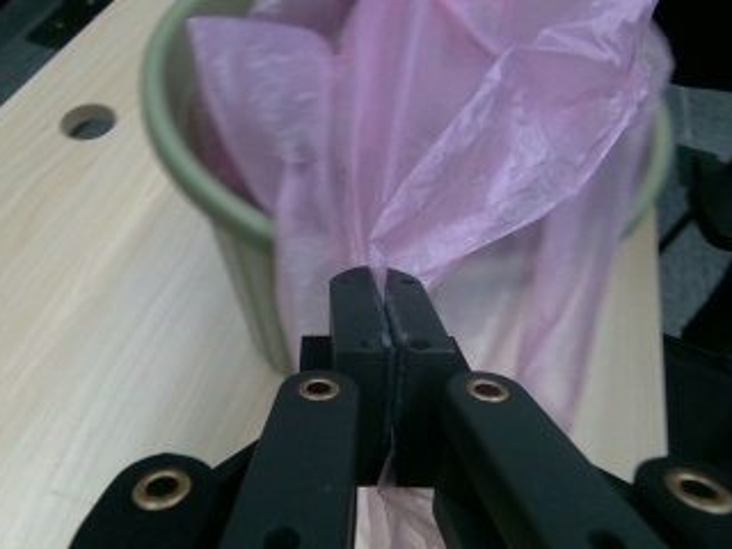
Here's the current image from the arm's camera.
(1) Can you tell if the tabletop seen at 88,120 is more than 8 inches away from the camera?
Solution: Yes.
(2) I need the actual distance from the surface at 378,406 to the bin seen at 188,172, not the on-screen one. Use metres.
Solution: 0.119 metres.
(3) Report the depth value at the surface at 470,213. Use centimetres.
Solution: 13.4 centimetres.
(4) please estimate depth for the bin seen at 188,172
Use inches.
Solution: 6.5 inches.
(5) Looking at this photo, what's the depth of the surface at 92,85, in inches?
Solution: 18.3 inches.
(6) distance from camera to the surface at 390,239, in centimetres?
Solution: 12.9 centimetres.
